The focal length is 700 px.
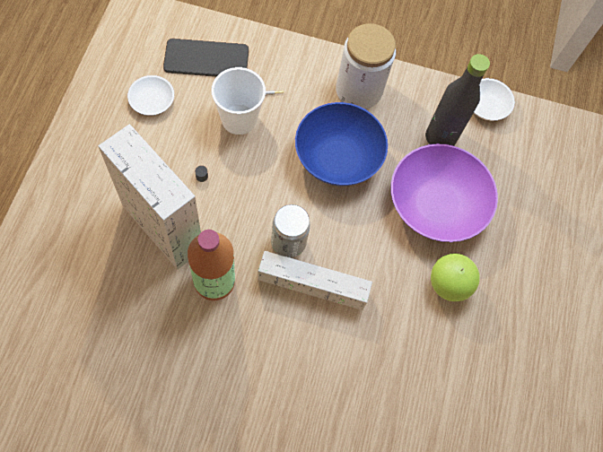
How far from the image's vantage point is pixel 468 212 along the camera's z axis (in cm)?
123.6

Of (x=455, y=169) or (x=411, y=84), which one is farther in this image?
(x=411, y=84)

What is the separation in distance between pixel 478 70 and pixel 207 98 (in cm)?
49.6

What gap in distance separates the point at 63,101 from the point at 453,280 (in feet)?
2.515

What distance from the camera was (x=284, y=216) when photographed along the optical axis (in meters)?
1.112

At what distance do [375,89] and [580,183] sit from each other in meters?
0.410

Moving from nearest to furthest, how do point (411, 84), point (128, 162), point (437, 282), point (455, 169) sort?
point (128, 162) → point (437, 282) → point (455, 169) → point (411, 84)

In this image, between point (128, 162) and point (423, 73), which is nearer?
point (128, 162)

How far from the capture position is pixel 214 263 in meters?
1.013

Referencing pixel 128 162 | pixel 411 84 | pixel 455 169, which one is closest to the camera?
pixel 128 162

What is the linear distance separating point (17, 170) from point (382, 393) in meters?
1.432

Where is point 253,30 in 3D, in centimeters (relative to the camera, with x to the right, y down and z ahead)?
(-9.4, -38.4, 136.3)

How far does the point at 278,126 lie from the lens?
50.61 inches

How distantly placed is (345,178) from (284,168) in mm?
111

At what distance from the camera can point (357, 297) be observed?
3.685 feet

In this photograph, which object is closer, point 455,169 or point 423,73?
point 455,169

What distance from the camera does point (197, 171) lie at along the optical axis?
1215mm

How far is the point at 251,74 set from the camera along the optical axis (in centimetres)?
121.6

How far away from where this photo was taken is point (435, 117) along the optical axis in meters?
1.231

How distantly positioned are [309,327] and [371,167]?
0.307m

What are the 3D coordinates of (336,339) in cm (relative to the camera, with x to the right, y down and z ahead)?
(5.6, 18.6, 114.4)

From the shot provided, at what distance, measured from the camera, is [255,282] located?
1.170m

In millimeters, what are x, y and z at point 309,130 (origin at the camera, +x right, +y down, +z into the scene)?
(14, -171, 1254)
